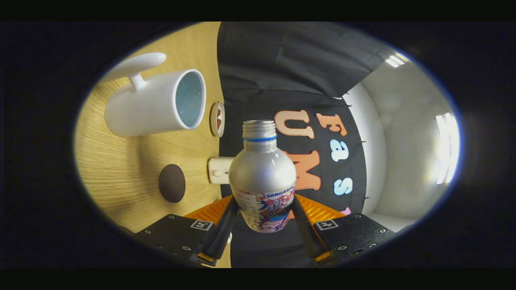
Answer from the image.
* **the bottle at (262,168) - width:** 6cm.
